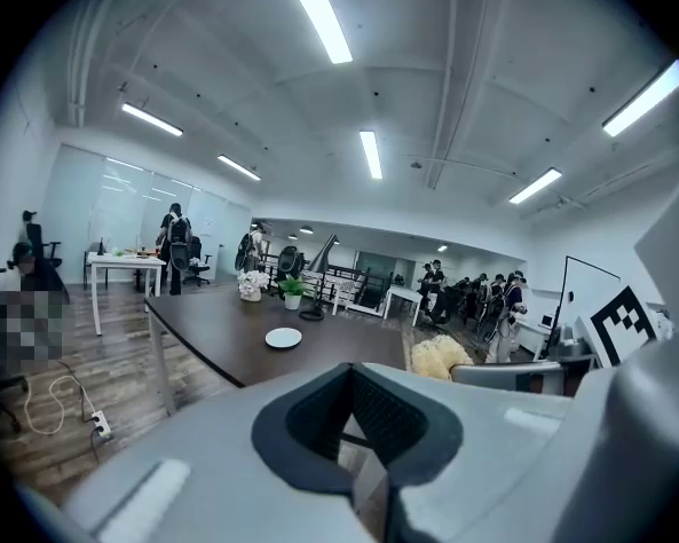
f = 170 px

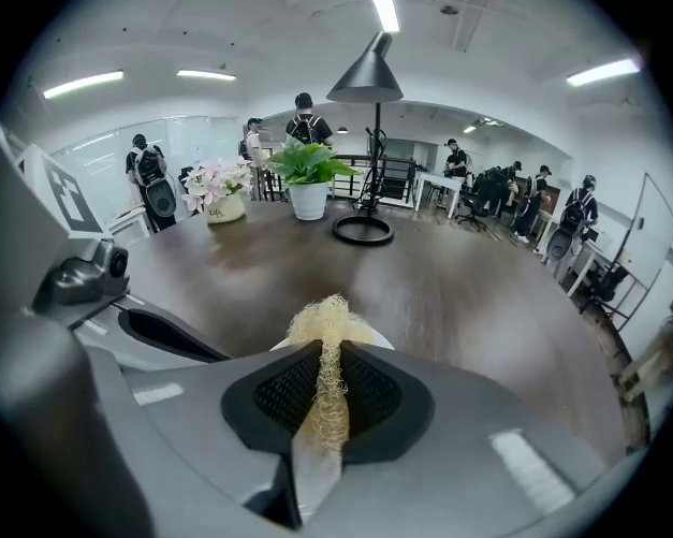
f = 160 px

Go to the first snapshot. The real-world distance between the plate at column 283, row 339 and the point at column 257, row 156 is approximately 5.2 meters.
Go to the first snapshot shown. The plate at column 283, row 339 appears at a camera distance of 0.6 meters.
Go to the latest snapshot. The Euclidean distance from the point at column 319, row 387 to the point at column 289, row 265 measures 0.2 meters.
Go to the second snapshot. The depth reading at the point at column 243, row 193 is 0.4 meters.
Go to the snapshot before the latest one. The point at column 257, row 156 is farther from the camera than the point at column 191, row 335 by 3.5 meters.
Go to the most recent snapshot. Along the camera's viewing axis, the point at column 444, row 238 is 0.3 meters out.
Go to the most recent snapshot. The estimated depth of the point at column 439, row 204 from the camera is 3.2 meters.
